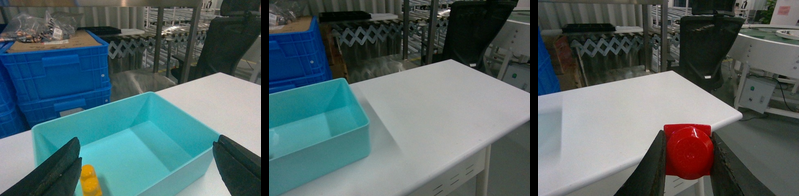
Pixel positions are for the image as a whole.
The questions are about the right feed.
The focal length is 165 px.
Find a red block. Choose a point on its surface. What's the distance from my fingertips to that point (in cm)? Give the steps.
Where the fingertips would meet: pixel (685, 139), depth: about 10.1 cm
Red block: pixel (689, 158), depth: about 8.5 cm
Ahead = object depth - fingertip depth = 8.5 - 10.1 = -1.6 cm
Right of the fingertips: about 0.1 cm
Down from the fingertips: about 0.6 cm
Total distance = sqrt(ahead^2 + right^2 + down^2) = sqrt((-1.6)^2 + 0.1^2 + 0.6^2) = 1.7 cm
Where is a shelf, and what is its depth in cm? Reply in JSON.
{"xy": [664, 33], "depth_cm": 113.8}
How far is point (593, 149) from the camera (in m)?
0.429
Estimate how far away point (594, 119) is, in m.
0.540
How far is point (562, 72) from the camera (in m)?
1.072
